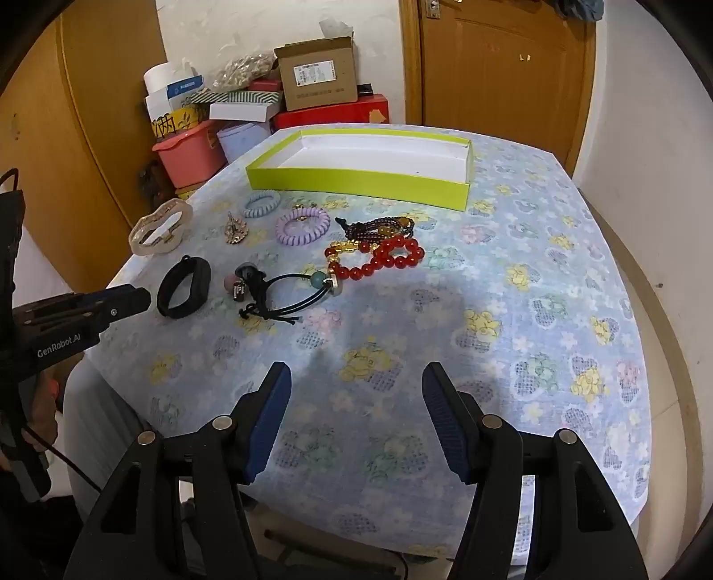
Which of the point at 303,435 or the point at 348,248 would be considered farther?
the point at 348,248

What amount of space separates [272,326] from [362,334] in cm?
6.6

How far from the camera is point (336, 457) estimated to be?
0.13 metres

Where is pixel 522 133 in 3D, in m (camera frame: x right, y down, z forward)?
(0.742, -0.735, 0.878)

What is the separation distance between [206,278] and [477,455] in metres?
0.24

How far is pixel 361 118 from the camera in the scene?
790mm

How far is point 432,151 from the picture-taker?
348 millimetres

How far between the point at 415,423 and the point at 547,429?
86 mm

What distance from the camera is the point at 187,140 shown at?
0.68 m

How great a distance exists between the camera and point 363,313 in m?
0.19

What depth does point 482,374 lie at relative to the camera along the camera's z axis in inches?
6.07

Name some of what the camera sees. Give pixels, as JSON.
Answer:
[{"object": "red bead bracelet", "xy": [379, 259]}]

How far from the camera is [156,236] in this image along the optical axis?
11.91 inches

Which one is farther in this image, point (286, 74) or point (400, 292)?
point (286, 74)

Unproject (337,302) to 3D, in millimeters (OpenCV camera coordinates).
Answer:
(-13, 2, 201)

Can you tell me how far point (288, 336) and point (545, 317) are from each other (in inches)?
7.56

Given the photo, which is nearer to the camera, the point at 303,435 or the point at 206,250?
the point at 303,435

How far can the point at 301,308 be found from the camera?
0.650 feet
